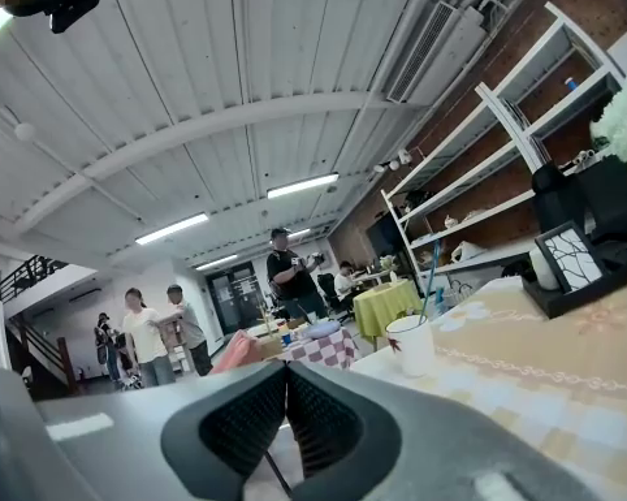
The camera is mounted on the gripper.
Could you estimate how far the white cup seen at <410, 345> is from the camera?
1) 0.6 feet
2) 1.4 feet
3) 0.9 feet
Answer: 3
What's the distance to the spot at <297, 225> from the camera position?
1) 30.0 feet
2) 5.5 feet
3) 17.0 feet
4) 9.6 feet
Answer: 3
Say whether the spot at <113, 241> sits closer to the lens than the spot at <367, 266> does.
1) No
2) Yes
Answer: 2
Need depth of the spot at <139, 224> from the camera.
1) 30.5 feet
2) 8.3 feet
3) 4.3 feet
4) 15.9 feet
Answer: 2
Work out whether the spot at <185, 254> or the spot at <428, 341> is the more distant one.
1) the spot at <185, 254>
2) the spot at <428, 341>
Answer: 1
